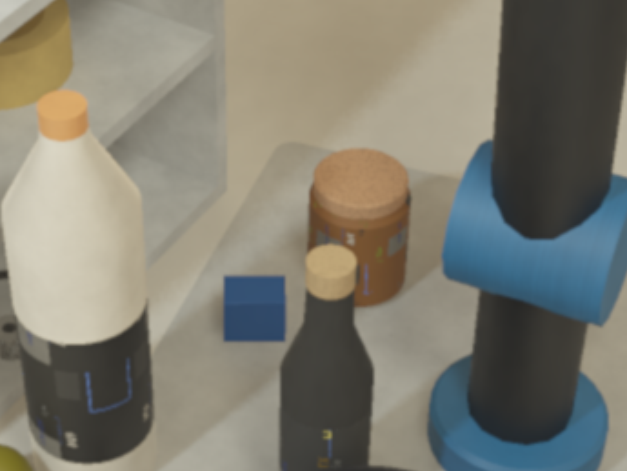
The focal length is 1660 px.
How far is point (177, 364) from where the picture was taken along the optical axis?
1.25m

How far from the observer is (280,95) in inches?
59.67

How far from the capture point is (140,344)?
1087 mm

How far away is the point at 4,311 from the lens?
127.4cm

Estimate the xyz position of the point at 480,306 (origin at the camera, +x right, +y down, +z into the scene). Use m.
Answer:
(0.110, 0.047, 1.114)

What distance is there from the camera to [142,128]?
1401mm

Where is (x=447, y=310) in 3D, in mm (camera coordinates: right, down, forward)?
(104, 58, 1306)

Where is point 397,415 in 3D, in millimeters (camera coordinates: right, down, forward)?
(60, 131, 1221)

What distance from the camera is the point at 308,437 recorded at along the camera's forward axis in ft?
3.48

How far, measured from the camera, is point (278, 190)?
4.634 feet

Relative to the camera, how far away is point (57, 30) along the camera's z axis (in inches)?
47.71

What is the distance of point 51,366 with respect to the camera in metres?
1.07
